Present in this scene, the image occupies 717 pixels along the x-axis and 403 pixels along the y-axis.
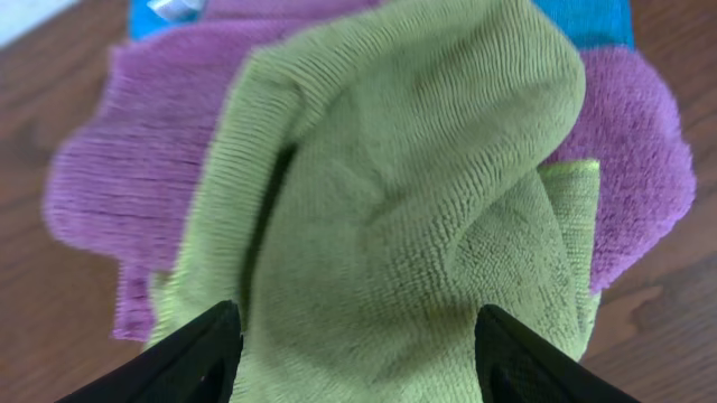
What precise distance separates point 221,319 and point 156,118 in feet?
0.361

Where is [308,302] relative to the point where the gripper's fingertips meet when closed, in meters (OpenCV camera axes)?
(-0.014, -0.003, 0.016)

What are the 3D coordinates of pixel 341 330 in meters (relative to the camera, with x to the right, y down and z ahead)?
(-0.004, 0.039, 0.108)

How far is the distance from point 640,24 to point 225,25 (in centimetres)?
21.7

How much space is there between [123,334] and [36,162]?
14.2 centimetres

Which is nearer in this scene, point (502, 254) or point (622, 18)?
point (502, 254)

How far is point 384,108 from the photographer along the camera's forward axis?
0.122 meters

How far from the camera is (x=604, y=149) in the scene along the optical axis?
14.7cm

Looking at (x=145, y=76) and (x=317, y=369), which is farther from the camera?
(x=145, y=76)

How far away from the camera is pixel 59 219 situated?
0.150 m

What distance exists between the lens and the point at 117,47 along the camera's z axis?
244 mm

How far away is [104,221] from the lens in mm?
148

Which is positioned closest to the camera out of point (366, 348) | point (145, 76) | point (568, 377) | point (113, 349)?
point (568, 377)

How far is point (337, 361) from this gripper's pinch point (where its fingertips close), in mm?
22

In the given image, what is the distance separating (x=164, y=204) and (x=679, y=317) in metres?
0.246

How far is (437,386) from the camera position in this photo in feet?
0.353

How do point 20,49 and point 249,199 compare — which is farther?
point 20,49

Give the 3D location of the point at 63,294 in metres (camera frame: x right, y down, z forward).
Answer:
(-0.187, 0.061, 0.230)

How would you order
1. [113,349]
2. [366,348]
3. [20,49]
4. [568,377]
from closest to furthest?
1. [568,377]
2. [366,348]
3. [113,349]
4. [20,49]

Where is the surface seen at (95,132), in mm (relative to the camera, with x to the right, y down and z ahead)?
(-111, -29, 154)

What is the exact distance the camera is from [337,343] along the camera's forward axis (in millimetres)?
109

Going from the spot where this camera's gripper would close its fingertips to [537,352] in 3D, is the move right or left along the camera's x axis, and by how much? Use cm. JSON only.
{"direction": "right", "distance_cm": 3.4}

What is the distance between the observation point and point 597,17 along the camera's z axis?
0.585 ft

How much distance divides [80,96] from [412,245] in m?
0.261

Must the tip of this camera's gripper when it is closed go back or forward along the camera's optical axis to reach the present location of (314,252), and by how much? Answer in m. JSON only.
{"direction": "forward", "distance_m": 0.018}

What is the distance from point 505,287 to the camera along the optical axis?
0.109 metres

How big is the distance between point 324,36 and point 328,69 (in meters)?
0.011
